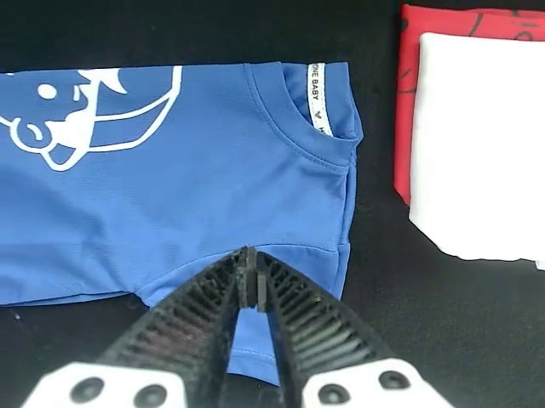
pixel (309, 342)-the folded white shirt at pixel (477, 144) closer to camera: pixel (309, 342)
the collar at pixel (331, 109) depth (from camera): 10 in
pixel (190, 119) depth (from camera): 10 in
measured depth of pixel (196, 105): 10 in
camera range to pixel (432, 313): 11 in
pixel (493, 196) distance to camera: 10 in
pixel (421, 32) depth value: 11 in
